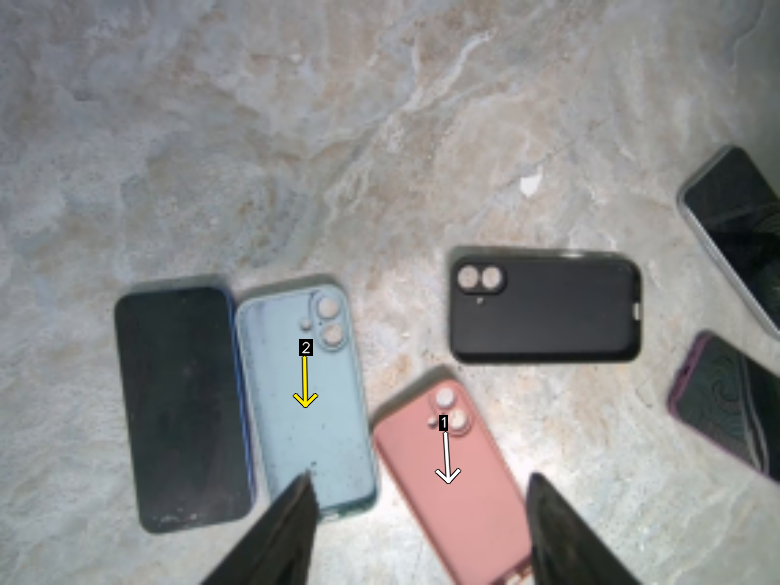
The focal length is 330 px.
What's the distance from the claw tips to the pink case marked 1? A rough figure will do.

The Euclidean distance from the gripper fingertips to the pink case marked 1 is 166 mm.

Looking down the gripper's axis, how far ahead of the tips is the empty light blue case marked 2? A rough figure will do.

The along-axis distance from the fingertips to the empty light blue case marked 2 works out to 114 mm.

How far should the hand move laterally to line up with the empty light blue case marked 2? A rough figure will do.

The TCP must translate sideways to align with the empty light blue case marked 2, by 76 mm to the left.

